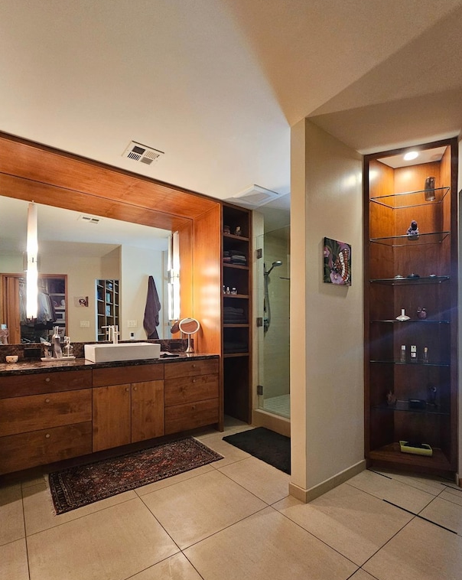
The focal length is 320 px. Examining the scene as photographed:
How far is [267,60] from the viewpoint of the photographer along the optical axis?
158 cm

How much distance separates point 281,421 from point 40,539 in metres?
2.27

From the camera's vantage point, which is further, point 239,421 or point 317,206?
point 239,421

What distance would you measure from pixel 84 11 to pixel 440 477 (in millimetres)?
3504

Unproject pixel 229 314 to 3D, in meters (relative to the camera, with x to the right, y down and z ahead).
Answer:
(-0.02, 0.28, 3.61)

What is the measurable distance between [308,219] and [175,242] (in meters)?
2.18

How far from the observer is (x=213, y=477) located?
96.3 inches

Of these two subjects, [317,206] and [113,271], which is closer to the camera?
[317,206]

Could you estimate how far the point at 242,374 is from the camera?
3.85m

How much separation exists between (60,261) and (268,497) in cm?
274

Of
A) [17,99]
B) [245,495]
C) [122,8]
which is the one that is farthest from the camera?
[245,495]

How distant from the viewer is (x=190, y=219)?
3.92 m

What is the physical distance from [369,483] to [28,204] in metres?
3.68

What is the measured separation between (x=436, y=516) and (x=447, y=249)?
1807mm

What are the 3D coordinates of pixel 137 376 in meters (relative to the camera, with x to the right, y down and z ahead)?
(-0.85, 0.78, 2.89)

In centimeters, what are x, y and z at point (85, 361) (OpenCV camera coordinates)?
(-130, 63, 284)

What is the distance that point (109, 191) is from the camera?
3.01 metres

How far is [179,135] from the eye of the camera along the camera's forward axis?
2.22 m

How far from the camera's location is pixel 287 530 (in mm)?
1819

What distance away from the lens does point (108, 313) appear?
11.0 ft

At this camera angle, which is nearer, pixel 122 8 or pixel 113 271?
pixel 122 8

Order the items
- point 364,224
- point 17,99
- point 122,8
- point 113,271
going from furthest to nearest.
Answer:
point 113,271
point 364,224
point 17,99
point 122,8

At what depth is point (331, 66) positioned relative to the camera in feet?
5.31
